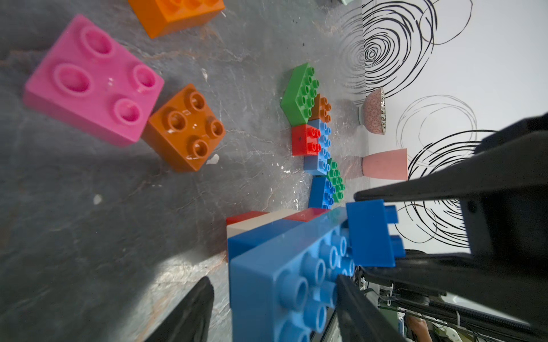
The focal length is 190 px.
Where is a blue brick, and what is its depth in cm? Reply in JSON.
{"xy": [282, 292], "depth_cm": 5.9}
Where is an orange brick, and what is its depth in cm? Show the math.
Position in the image: (185, 132)
Opposite edges: (161, 156), (209, 108)
Apparent size = sqrt((209 - 161)^2 + (156 - 108)^2) = 68 px
Physical size: about 3.5 cm
Distance from the camera = focal length * physical size / apparent size = 190 * 3.5 / 68 = 9.8 cm
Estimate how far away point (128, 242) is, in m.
0.091
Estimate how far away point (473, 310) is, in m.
0.564
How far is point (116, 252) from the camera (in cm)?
8.8
